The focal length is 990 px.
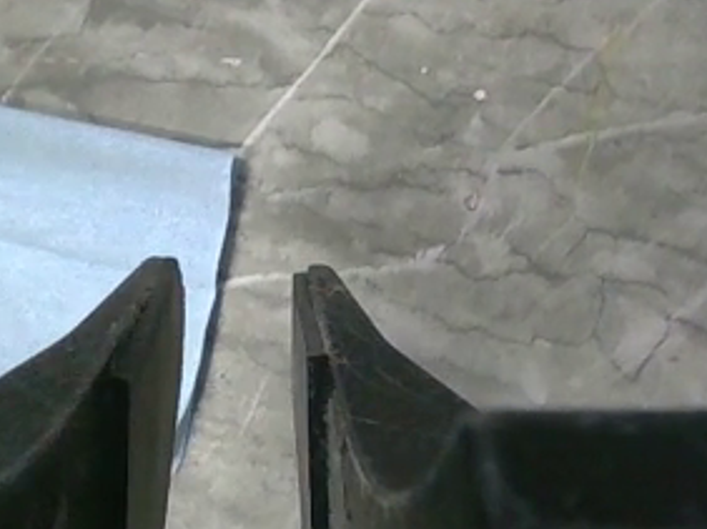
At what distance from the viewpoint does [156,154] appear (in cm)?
18.0

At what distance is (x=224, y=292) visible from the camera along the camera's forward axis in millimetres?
183

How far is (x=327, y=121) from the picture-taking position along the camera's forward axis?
6.87 inches

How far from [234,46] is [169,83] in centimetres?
1.4

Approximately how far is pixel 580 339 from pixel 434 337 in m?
0.025

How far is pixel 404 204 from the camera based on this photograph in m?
0.175

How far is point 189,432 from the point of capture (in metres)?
0.188

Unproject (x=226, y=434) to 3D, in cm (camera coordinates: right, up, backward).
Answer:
(-2.4, -3.2, -18.8)

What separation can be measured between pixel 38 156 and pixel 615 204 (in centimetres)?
10.6

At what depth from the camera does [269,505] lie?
18.8 centimetres

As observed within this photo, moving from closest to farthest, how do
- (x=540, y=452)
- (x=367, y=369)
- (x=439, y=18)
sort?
(x=540, y=452) < (x=367, y=369) < (x=439, y=18)

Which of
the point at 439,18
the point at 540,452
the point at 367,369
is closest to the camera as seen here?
the point at 540,452

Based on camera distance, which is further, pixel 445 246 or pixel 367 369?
pixel 445 246

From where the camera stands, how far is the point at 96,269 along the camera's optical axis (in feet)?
0.607

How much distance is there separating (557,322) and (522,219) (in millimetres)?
19

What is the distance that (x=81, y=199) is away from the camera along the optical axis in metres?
0.184

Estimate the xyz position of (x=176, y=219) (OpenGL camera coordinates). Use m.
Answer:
(-0.033, 0.008, -0.181)

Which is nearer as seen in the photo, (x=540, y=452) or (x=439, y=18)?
(x=540, y=452)

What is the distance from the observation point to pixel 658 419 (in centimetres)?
4.1

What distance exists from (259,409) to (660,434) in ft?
0.490

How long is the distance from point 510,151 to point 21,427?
4.32 inches

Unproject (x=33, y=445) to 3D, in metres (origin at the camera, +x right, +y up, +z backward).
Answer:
(-0.025, -0.014, -0.076)

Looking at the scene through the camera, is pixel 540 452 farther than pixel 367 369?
No
